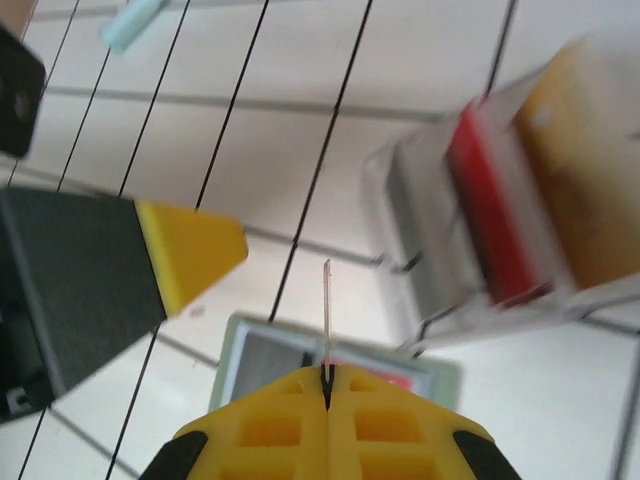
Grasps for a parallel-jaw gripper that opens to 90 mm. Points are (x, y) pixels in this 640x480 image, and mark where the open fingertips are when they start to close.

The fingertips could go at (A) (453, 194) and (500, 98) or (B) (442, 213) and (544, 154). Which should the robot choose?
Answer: B

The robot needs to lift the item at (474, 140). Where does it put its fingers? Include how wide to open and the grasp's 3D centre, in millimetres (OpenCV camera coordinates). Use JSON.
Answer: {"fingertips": [[452, 223], [551, 193]], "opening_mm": 45, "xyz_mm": [85, -17, 185]}

